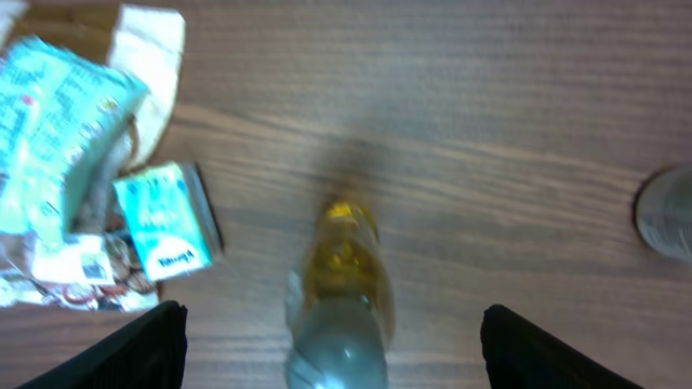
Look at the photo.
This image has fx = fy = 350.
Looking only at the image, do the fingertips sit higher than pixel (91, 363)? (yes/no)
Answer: yes
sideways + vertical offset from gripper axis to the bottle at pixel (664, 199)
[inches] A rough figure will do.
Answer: 8 inches to the right; 1 inch down
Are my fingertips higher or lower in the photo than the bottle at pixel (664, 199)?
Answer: lower
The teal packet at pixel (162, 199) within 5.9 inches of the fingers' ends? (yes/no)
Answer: no
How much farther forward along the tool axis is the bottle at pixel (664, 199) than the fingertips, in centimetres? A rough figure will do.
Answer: 13 centimetres
